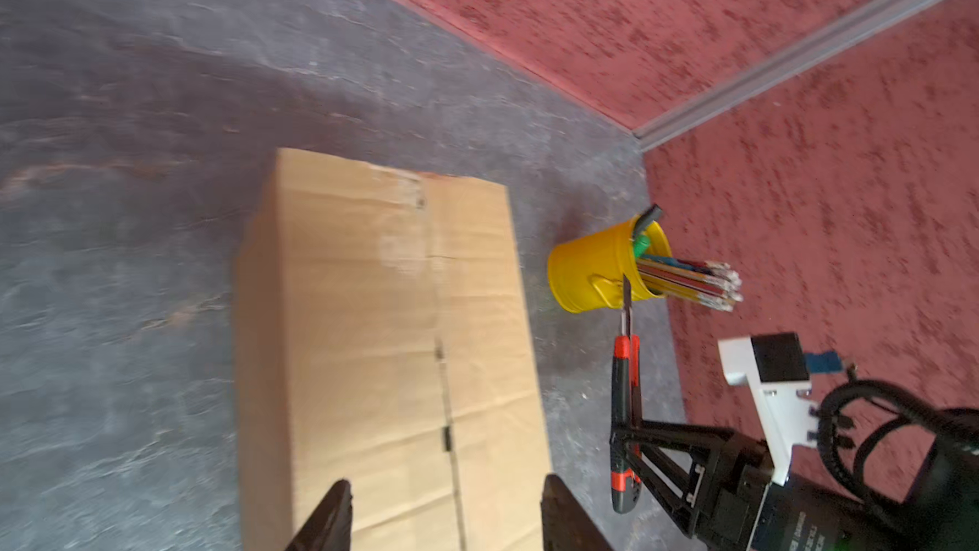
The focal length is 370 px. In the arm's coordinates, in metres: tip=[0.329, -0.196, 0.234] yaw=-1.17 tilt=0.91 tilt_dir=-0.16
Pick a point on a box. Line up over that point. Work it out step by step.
Box: pixel (386, 385)
Going straight down, the gripper lands at: (351, 464)
Error right in the picture: about 0.013 m
Error up in the picture: about 0.028 m
Picture right, in the arm's axes = (cos(yaw), sin(yaw)) = (cos(-1.17), sin(-1.17)) = (0.390, -0.921)
Picture up, in the arm's axes = (-sin(yaw), cos(yaw)) = (0.921, 0.390)
Move = error right * picture right + error up * picture up = 0.013 * (0.390, -0.921) + 0.028 * (0.921, 0.390) = (0.031, -0.001) m
New position = tip + move = (0.329, -0.196) + (0.031, -0.001) = (0.360, -0.197) m
Distance to move = sqrt(0.031^2 + (-0.001)^2) = 0.031 m
Already lined up (within 0.02 m)? 0.031 >= 0.02, so no
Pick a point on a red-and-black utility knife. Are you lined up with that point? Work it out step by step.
Red-and-black utility knife: pixel (625, 350)
Going straight down, the gripper lands at: (351, 464)
Error right in the picture: about 0.252 m
Error up in the picture: about 0.056 m
Picture right, in the arm's axes = (cos(yaw), sin(yaw)) = (cos(-1.17), sin(-1.17)) = (0.390, -0.921)
Picture up, in the arm's axes = (-sin(yaw), cos(yaw)) = (0.921, 0.390)
Move = error right * picture right + error up * picture up = 0.252 * (0.390, -0.921) + 0.056 * (0.921, 0.390) = (0.150, -0.210) m
New position = tip + move = (0.329, -0.196) + (0.150, -0.210) = (0.479, -0.406) m
Distance to move = sqrt(0.150^2 + (-0.210)^2) = 0.258 m
Lined up (within 0.02 m)? 0.258 >= 0.02, so no
